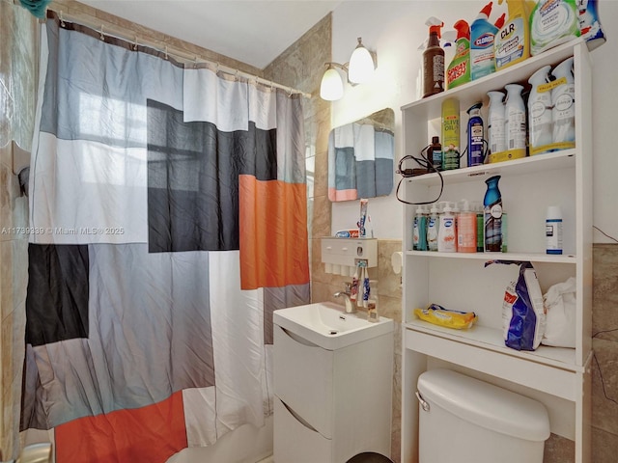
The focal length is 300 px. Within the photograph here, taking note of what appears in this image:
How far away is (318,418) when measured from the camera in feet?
4.01

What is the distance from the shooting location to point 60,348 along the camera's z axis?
1218mm

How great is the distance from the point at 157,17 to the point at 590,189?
2.28 meters

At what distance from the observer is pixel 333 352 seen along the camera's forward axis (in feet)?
3.81

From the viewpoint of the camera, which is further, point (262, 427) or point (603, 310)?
point (262, 427)

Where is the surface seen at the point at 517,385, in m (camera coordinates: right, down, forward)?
(0.69, 0.51, 0.98)

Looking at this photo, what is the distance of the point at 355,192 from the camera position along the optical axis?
158 cm

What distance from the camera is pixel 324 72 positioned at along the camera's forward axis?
1.69 metres

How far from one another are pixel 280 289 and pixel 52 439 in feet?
3.79

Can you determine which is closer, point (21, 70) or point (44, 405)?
point (21, 70)

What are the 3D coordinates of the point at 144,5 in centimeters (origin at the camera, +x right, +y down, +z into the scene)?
(-94, -129, 168)

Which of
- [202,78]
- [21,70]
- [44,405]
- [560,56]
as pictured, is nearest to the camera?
[560,56]

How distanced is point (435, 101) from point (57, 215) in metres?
1.55

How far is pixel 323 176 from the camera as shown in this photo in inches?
71.6

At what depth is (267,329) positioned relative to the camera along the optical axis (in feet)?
5.72

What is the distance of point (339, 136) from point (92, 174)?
4.00ft

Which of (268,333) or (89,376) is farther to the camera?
(268,333)

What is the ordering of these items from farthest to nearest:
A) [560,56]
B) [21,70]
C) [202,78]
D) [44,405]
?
[202,78] > [44,405] > [21,70] > [560,56]

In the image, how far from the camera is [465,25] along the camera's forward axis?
1009 millimetres

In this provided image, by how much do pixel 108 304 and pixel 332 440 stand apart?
1116mm

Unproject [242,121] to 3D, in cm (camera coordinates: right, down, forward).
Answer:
(-37, -62, 166)

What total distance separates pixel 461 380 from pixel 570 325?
0.39 meters

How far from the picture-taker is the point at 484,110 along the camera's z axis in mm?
1062
